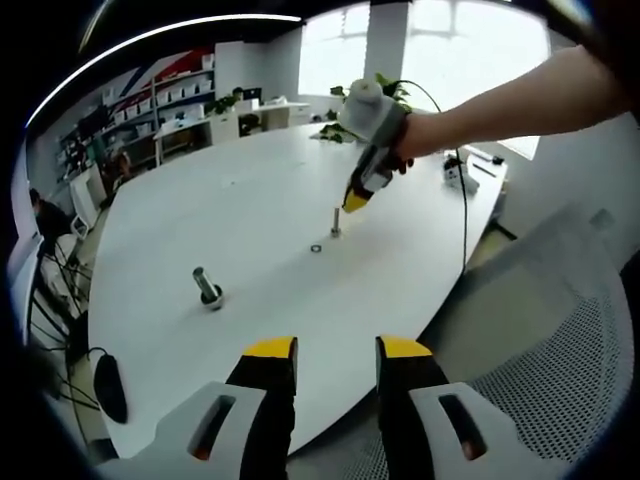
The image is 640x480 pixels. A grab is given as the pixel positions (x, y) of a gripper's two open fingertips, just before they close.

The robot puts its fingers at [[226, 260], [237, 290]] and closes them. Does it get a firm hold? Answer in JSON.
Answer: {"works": false, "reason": "misses"}

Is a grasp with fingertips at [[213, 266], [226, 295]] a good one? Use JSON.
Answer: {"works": false, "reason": "slips"}

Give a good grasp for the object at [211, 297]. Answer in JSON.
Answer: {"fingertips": [[193, 296], [219, 277]]}

